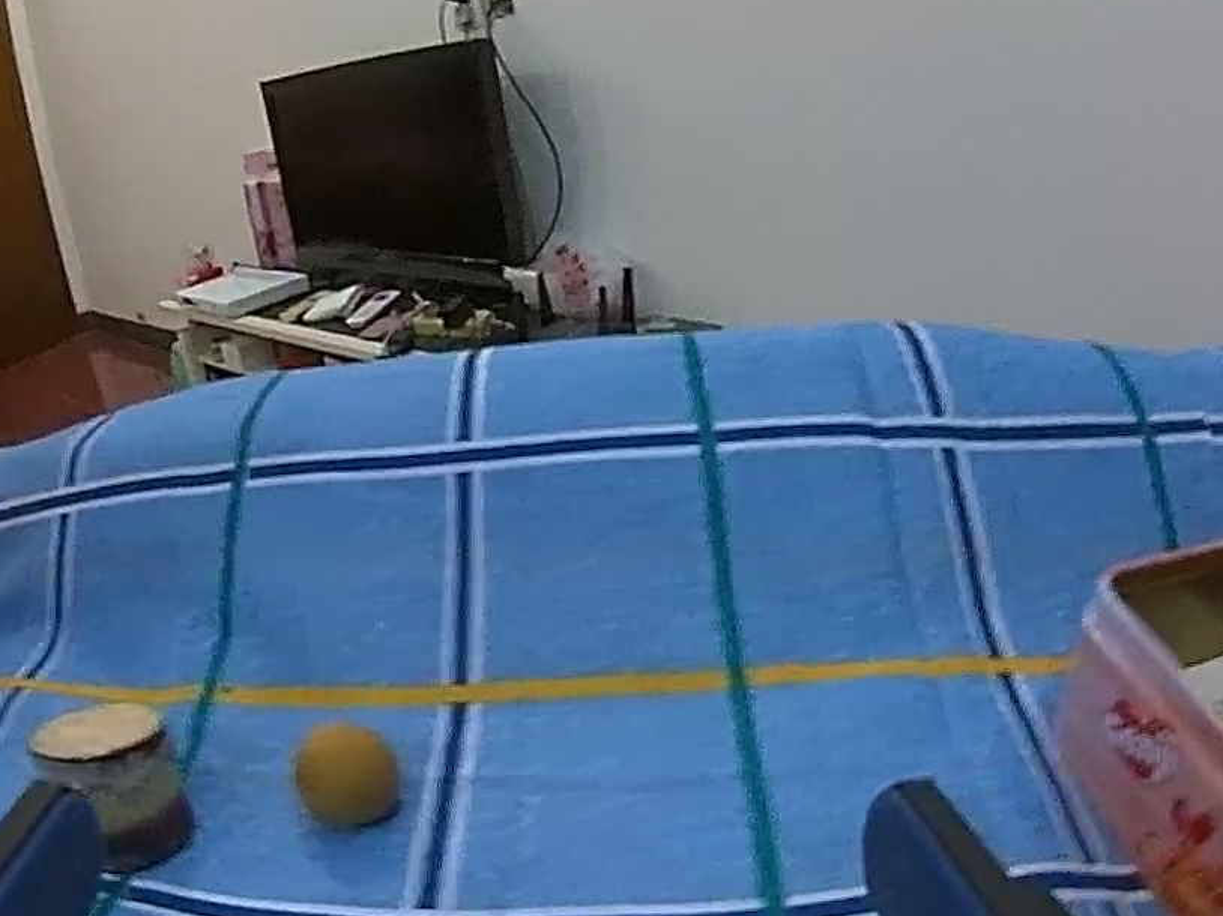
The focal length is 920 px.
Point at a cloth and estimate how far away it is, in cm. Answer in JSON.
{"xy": [582, 554], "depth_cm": 27.7}
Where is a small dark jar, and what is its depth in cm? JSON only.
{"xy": [108, 780], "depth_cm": 20.3}
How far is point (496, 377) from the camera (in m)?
0.317
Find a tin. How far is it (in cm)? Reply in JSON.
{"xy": [1198, 855], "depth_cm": 14.1}
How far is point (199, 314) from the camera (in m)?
2.231
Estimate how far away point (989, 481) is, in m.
0.260
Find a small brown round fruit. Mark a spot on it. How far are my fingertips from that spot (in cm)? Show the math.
Where the fingertips would meet: pixel (478, 768), depth ~ 13.1 cm
Small brown round fruit: pixel (344, 775), depth ~ 21.9 cm
Ahead = object depth - fingertip depth = 21.9 - 13.1 = 8.8 cm
Right of the fingertips ~ -3.3 cm
Down from the fingertips ~ 2.6 cm
Straight-line distance = sqrt(ahead**2 + right**2 + down**2) = sqrt(8.8**2 + (-3.3)**2 + 2.6**2) = 9.8 cm
